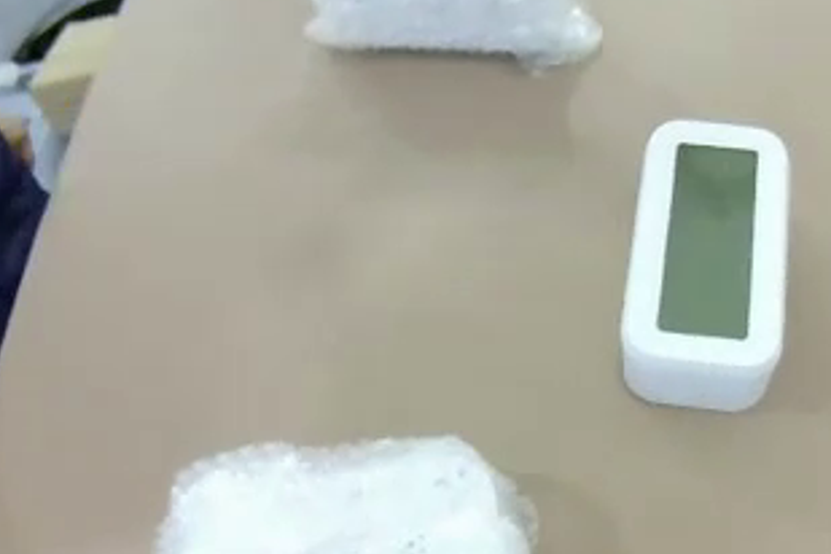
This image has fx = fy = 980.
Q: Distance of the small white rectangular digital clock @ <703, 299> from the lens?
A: 42 cm
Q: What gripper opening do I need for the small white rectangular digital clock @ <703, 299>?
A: 7 cm
